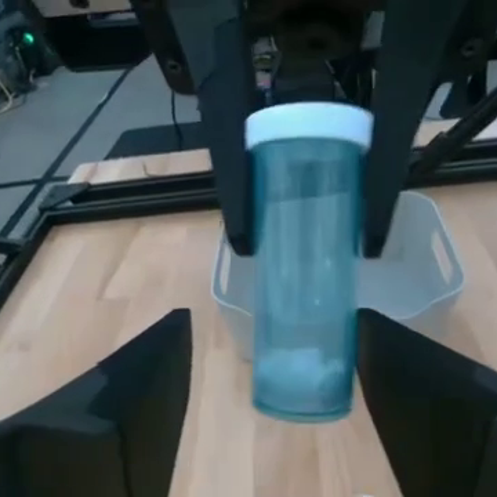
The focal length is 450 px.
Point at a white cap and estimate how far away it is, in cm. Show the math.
Position in the image: (308, 119)
Edges: (246, 125), (371, 126)
Apparent size = sqrt((371 - 246)^2 + (126 - 125)^2) = 125 px
True size ≈ 2.5 cm
Depth = focal length * true size / apparent size = 450 * 2.5 / 125 = 9.0 cm
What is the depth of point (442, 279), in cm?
37.0
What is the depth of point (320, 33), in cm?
13.3
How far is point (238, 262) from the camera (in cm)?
43.3
